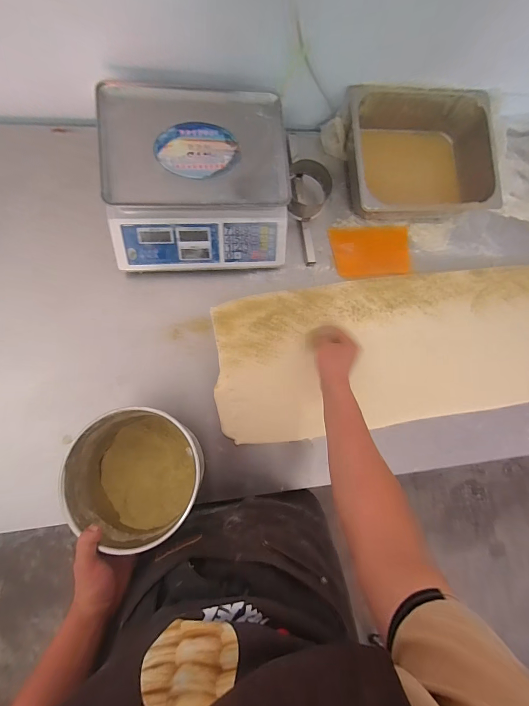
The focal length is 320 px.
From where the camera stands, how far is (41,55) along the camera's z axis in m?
1.26

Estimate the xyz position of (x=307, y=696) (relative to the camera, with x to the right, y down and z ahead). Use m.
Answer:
(0.028, 0.227, 0.214)

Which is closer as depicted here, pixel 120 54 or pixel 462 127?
pixel 462 127

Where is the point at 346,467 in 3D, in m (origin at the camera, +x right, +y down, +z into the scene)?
(0.120, 0.167, 0.471)

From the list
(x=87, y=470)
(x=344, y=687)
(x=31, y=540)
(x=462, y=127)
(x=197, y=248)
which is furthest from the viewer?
(x=31, y=540)

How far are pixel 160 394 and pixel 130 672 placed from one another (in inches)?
21.37

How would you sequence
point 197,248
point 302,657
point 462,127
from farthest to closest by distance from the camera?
point 462,127
point 197,248
point 302,657

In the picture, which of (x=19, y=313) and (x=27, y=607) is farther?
(x=27, y=607)

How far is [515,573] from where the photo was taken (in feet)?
5.24

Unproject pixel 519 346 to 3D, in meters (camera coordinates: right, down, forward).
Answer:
(0.644, -0.015, 0.817)

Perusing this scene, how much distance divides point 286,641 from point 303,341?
1.630 feet

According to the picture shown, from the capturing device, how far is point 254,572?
40.1 centimetres

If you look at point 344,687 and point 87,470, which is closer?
point 344,687

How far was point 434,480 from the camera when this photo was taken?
1.57 m

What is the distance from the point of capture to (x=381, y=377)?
0.75 meters

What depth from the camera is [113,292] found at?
692 millimetres

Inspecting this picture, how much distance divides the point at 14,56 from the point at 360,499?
6.349ft

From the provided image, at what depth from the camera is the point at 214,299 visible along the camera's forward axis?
733 millimetres

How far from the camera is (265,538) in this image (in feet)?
1.55

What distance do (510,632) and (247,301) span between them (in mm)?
2022

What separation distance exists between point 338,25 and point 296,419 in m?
1.77

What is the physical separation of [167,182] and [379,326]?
20.73 inches

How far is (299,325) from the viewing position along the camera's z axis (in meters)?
0.70
